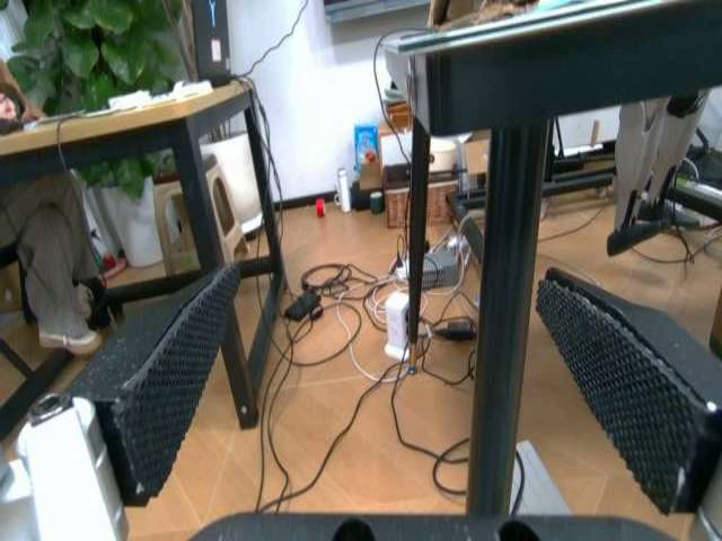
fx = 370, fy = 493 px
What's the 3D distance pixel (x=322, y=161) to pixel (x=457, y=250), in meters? 1.253 m
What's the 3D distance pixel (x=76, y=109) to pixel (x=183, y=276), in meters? 0.918 m
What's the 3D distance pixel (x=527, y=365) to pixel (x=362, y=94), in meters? 1.791 m
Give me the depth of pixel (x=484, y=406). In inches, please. 14.1 in
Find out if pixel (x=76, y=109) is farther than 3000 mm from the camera no
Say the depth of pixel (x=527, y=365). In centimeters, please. 114.5 cm
